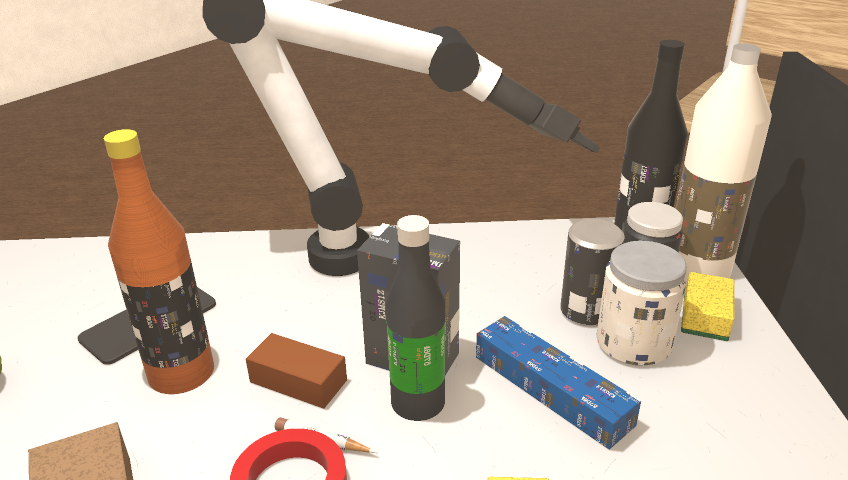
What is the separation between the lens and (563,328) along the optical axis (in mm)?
922

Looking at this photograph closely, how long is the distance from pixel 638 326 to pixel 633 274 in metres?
0.064

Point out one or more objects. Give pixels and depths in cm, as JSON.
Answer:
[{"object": "bottle", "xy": [416, 327], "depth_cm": 72.6}]

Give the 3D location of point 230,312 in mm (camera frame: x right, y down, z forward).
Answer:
(-251, 94, 960)

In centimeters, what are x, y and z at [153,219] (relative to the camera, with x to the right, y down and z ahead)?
(-27.0, -2.0, 73.7)

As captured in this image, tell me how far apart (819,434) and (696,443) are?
0.132 metres

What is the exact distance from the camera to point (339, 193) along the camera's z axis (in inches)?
37.83

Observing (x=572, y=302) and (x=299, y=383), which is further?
(x=572, y=302)

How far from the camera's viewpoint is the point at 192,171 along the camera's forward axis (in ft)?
8.725

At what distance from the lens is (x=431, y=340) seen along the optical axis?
741 millimetres

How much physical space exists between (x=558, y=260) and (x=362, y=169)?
66.10 inches

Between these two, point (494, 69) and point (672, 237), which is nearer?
point (672, 237)

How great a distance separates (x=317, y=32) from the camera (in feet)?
2.886

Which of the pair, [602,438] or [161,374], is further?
[161,374]

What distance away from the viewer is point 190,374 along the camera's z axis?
2.722ft

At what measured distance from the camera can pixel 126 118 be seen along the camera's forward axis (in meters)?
3.076

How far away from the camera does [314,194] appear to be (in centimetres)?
96.6

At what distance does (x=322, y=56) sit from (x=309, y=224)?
63.95 inches
